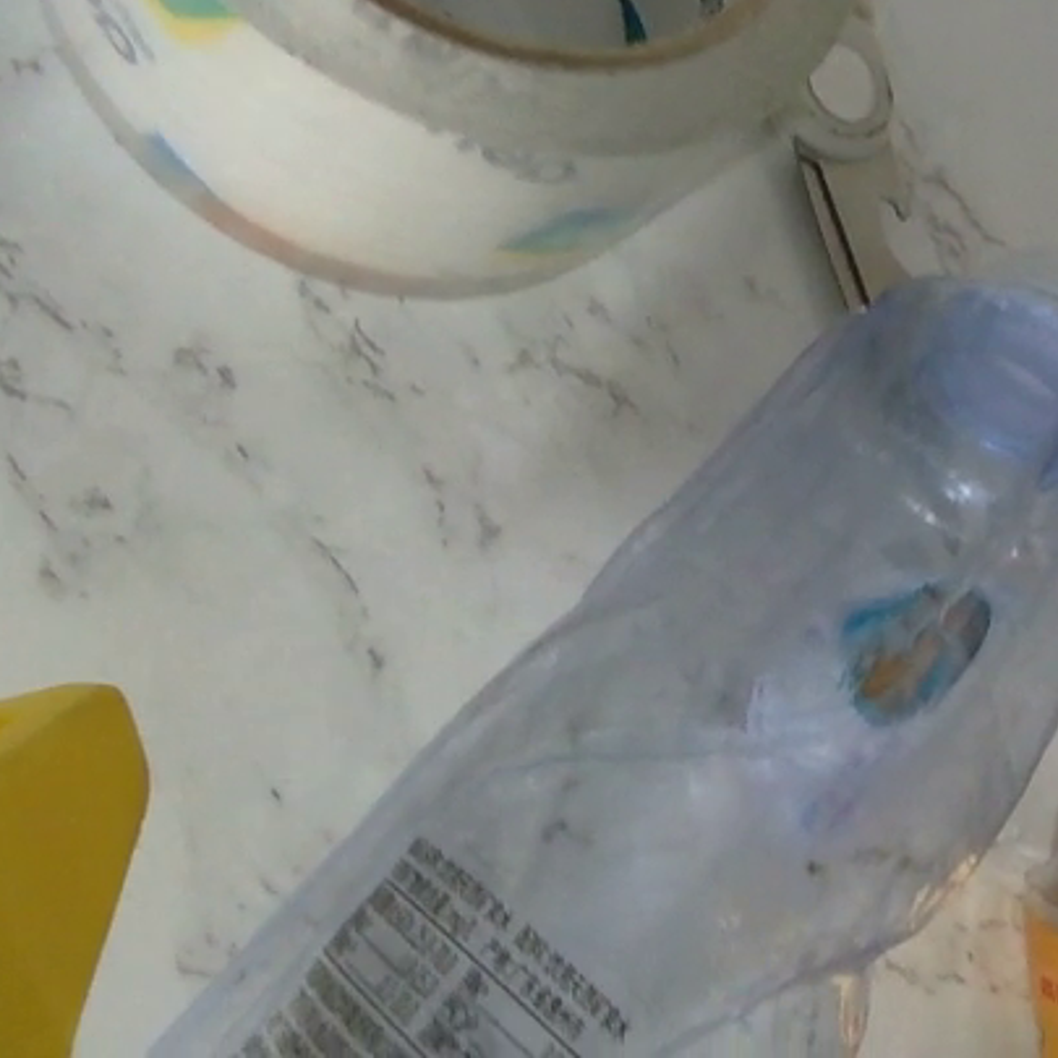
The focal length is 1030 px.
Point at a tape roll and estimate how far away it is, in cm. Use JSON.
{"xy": [390, 144], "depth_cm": 10.8}
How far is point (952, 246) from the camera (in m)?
0.199
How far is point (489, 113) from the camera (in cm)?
10.6
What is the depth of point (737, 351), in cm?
17.1
